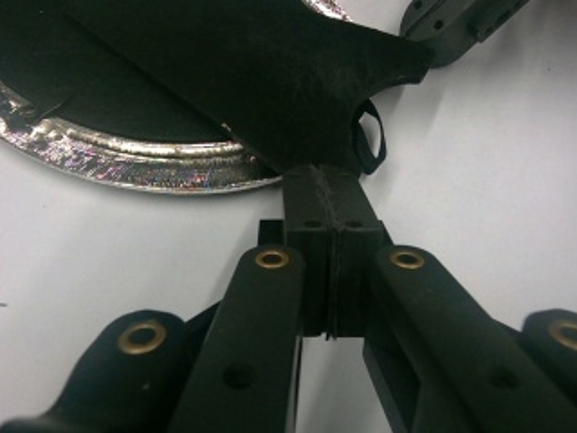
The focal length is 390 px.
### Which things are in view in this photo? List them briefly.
Black gripper, flat black item, shiny silver-rimmed round object, white surface

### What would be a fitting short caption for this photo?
Robot gripper holding a flat black item

### The point at (320, 192) and the spot @ (271, 73): distance? Answer in cm. No need to be exact.
5

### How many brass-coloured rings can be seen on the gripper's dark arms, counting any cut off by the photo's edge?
There are four brass-coloured rings.

### distance from camera to the point at (220, 181)? Answer in cm. No need to be exact.
11

### Estimate how far from the lens the spot @ (271, 73) is. Answer in cm. No need to be exact.
12

